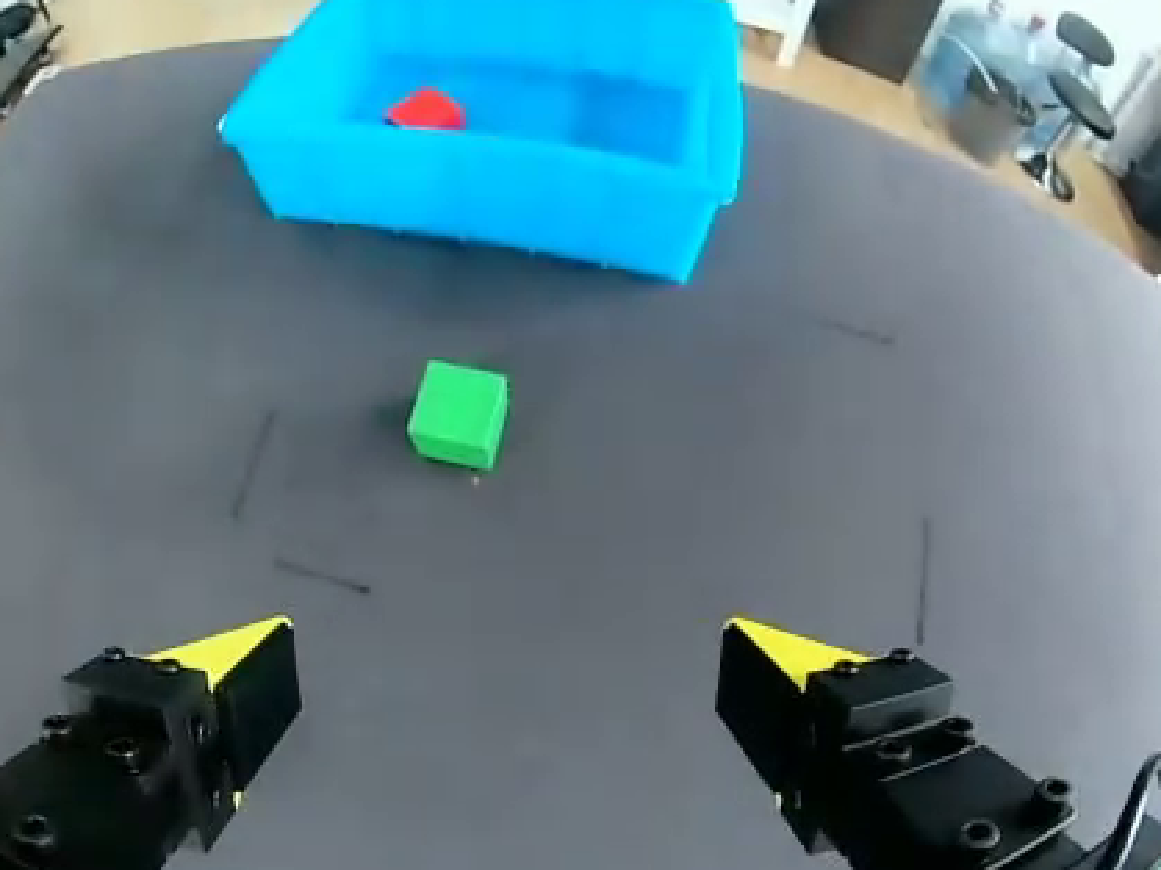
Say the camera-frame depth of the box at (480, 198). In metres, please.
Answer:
It's roughly 0.237 m from the lens.
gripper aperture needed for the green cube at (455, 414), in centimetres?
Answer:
I'd estimate 3.5 cm.
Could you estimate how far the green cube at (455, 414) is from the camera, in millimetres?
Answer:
Roughly 213 mm from the viewpoint.
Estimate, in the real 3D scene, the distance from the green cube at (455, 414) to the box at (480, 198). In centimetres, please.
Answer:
9.7 cm or so.
